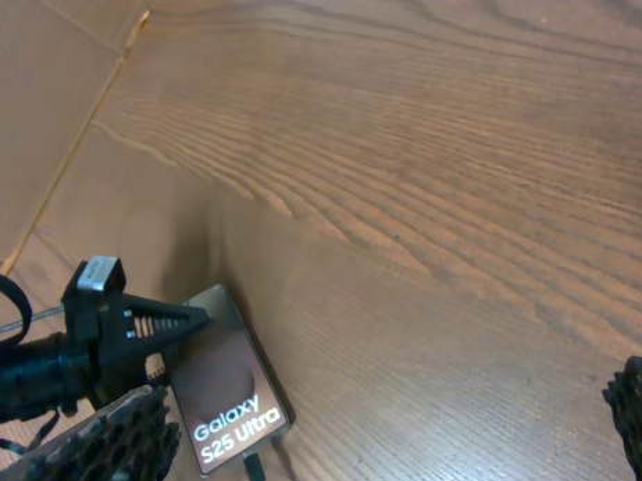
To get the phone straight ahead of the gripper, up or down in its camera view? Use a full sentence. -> For the fingers to point right at the phone, the wrist-cam view says move down.
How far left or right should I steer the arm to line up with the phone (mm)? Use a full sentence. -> Compared with the fingertips, the phone sits off to the side by 119 millimeters left.
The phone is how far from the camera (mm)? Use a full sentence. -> The distance between the lens and the phone is 378 millimeters.
